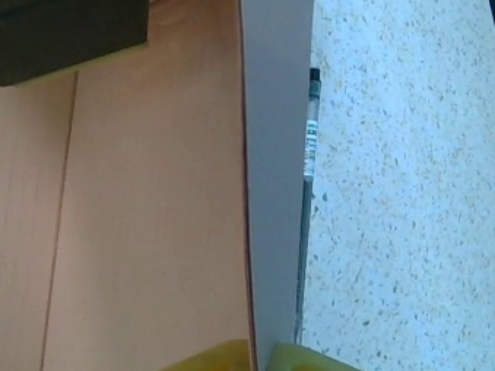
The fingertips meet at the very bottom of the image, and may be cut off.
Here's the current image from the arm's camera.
### Please say whether the box @ (5, 253) lies to the right of the robot's hand.
No.

### Tool tip moves 4 centimetres along its heading. Still short of the box @ (5, 253) afterwards?
Yes.

